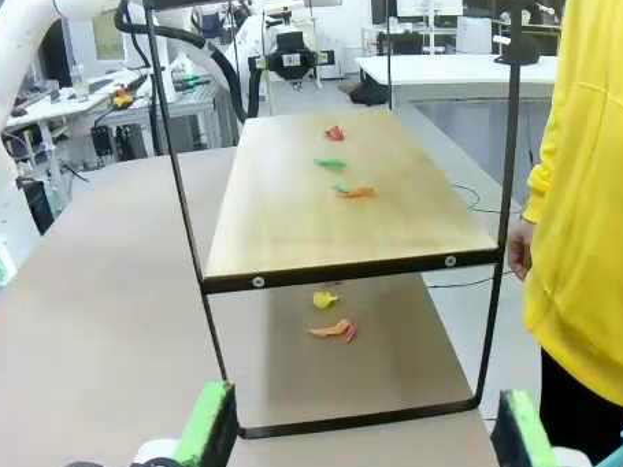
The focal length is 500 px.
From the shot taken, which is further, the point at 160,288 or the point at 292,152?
the point at 160,288

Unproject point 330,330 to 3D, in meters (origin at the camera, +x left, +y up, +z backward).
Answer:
(-0.019, -0.100, -0.502)

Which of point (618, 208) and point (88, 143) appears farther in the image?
point (88, 143)

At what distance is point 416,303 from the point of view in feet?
1.758

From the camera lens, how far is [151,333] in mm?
527

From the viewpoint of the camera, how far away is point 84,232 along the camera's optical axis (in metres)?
0.783

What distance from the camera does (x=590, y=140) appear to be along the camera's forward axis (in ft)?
1.576

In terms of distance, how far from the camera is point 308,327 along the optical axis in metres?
0.515

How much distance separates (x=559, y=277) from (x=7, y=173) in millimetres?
982

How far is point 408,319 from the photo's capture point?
51.2cm

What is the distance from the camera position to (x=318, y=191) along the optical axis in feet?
1.389

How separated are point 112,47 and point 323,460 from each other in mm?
3372

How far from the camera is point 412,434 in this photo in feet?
1.231

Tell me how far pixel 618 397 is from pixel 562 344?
104mm

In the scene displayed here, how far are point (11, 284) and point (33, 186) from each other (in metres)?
1.989

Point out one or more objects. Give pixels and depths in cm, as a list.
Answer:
- shelf (280, 207): 40.0 cm

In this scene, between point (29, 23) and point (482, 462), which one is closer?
point (482, 462)

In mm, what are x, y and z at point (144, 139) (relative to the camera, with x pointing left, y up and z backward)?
(1013, 573, -2843)
